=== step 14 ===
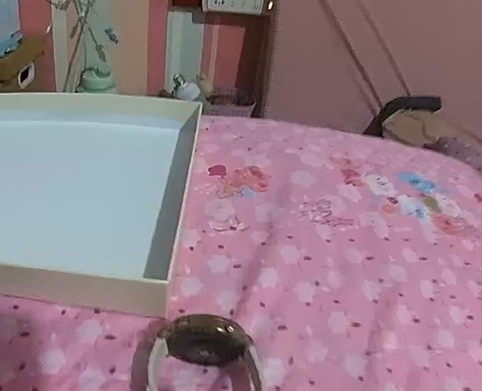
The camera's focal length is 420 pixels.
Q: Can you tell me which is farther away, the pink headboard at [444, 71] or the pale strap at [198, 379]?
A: The pink headboard
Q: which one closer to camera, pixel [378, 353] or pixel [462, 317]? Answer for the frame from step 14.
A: Pixel [378, 353]
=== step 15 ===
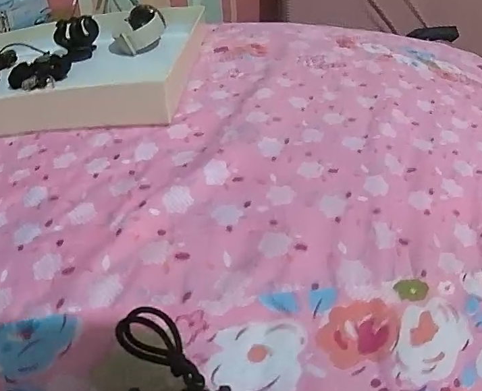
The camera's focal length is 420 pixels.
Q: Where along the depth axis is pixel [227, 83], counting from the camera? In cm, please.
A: 33.0 centimetres
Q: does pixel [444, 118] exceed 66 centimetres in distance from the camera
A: No
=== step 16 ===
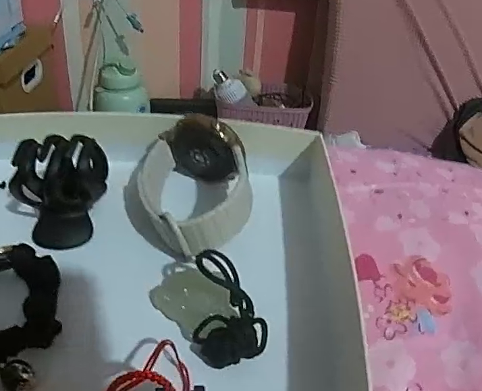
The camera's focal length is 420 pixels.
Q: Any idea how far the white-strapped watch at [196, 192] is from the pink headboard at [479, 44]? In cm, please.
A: 84.0 centimetres
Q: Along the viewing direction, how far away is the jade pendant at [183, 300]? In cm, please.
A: 16.7 centimetres
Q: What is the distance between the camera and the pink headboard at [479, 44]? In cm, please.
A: 75.9 centimetres
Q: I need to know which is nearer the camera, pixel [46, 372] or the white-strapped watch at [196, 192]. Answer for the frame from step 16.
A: Pixel [46, 372]
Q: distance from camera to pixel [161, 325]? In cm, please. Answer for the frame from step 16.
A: 16.0 centimetres
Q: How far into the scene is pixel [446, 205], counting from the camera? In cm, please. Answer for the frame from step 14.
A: 40.5 centimetres
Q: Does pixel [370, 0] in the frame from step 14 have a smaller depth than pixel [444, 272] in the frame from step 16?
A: No
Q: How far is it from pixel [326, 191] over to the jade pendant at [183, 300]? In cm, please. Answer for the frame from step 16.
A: 8.7 centimetres
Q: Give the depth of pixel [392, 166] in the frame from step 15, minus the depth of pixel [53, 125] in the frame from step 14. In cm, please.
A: -16.9 centimetres
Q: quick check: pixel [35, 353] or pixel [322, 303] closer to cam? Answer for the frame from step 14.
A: Pixel [35, 353]
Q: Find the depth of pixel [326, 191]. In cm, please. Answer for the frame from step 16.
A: 20.0 centimetres
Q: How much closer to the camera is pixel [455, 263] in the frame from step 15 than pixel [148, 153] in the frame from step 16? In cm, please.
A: 4.9 centimetres
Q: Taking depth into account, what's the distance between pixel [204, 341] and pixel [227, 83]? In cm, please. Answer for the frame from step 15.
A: 23.7 centimetres
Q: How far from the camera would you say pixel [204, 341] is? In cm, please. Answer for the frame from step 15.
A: 14.2 centimetres
